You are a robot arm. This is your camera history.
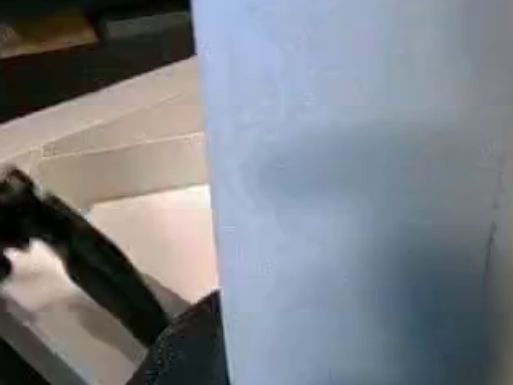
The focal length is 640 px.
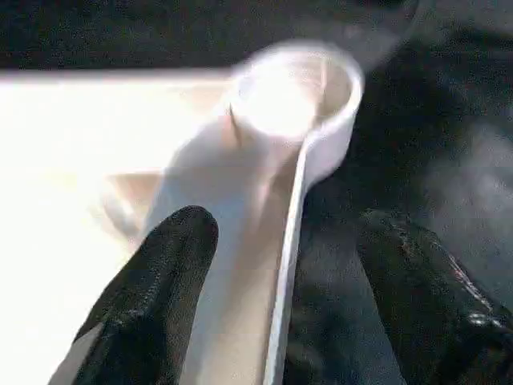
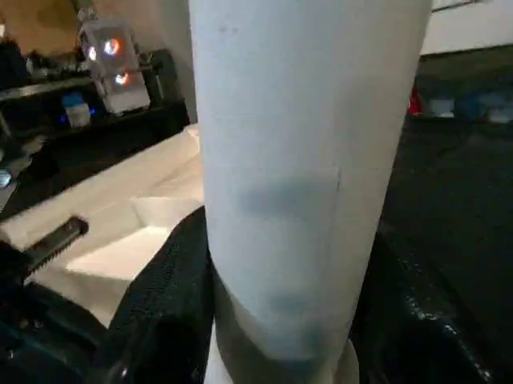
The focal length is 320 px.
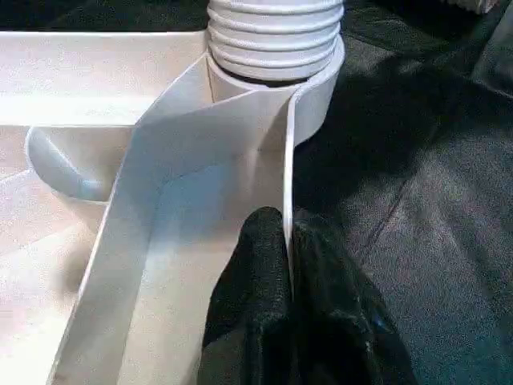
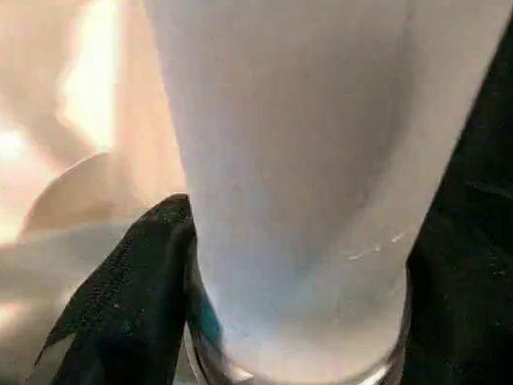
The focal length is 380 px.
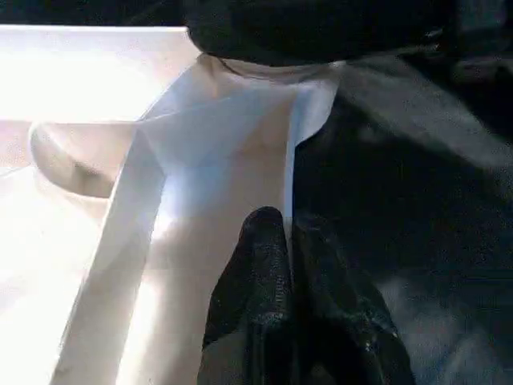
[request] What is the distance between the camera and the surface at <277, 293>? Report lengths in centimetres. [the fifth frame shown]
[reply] 6.7
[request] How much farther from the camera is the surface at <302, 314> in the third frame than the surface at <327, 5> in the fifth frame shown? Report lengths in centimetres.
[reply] 2.5
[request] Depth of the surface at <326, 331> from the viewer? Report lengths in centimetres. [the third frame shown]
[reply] 7.0
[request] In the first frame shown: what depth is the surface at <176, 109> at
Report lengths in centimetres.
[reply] 44.3
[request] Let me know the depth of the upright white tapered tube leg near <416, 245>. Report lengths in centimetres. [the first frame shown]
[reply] 5.8
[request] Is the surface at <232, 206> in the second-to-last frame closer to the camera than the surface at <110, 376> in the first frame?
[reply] Yep
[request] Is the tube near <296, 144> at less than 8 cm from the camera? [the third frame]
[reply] Yep
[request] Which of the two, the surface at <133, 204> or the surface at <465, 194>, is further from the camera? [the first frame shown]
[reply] surface at <133, 204>
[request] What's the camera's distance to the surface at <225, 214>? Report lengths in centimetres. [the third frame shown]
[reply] 6.2
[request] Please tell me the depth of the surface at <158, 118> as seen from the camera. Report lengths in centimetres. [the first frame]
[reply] 43.3
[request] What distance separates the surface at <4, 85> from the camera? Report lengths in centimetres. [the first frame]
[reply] 63.0
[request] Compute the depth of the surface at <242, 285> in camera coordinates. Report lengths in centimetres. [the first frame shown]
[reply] 7.0
